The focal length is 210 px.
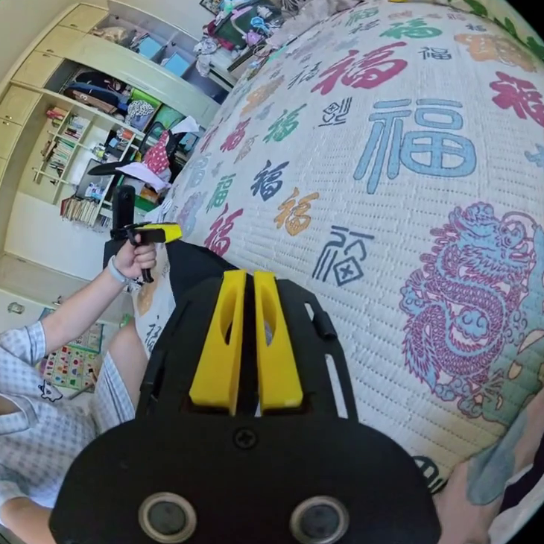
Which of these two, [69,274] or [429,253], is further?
[69,274]

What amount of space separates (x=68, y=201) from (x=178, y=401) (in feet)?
8.989

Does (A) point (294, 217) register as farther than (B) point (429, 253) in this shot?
Yes

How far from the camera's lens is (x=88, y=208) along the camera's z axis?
1.643 m

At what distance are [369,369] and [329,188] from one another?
7.98 inches

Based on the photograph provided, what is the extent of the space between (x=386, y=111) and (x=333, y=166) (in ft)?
0.373

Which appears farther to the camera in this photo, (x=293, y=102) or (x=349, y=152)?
(x=293, y=102)

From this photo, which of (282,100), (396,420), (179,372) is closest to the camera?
(179,372)

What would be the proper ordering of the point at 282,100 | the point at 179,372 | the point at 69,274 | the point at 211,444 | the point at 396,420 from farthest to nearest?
the point at 69,274
the point at 282,100
the point at 396,420
the point at 179,372
the point at 211,444

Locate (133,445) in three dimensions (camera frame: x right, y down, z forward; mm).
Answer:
(-35, 45, 35)

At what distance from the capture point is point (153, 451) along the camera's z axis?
35mm

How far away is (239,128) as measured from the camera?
53.7cm

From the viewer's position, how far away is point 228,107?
0.763m

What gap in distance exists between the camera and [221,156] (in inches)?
21.62

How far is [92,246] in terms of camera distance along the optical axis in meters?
2.127

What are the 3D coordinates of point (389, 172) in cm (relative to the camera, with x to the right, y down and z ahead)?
(12.7, -10.5, 19.2)

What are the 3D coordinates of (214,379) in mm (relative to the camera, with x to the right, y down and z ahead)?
(-18, 35, 61)

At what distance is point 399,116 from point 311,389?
306mm

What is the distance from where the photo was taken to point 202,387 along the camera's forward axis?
5.8cm

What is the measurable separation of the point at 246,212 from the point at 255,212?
0.98 inches

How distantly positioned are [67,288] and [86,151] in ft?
5.671

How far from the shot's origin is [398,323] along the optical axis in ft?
0.500

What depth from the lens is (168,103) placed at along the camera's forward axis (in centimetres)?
166.4
